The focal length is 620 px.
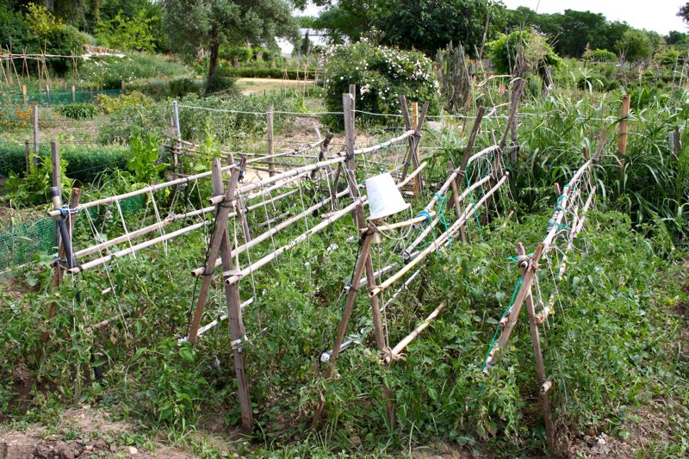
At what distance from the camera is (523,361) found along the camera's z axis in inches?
114

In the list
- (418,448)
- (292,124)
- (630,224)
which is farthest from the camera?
(292,124)

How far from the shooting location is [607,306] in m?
2.92

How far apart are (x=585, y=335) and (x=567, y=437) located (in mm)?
482

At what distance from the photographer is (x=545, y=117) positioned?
5973mm

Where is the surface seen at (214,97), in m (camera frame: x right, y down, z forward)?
(-2.41, -2.43, 11.40)

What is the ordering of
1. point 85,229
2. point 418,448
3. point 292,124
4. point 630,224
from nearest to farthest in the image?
point 418,448 < point 630,224 < point 85,229 < point 292,124

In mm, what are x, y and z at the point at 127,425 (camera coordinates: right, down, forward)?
(-973, 878, 2760)

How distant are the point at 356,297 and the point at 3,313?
188cm

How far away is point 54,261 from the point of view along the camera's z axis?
3084 millimetres

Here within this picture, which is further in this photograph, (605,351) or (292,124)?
(292,124)

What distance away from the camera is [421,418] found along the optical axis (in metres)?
2.76

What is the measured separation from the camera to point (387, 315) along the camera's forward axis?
3303 millimetres

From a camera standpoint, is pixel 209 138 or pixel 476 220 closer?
pixel 476 220

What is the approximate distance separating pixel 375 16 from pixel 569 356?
18.6 m

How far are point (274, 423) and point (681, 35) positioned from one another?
44.2m

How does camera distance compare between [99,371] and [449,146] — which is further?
[449,146]

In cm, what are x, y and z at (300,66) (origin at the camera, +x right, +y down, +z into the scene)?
(-183, -672, 2547)

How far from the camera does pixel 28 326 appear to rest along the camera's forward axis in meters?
3.00

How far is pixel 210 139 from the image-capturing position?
21.7ft

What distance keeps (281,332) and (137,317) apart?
937 millimetres

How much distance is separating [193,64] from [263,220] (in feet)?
52.9

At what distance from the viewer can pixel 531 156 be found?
18.8 ft
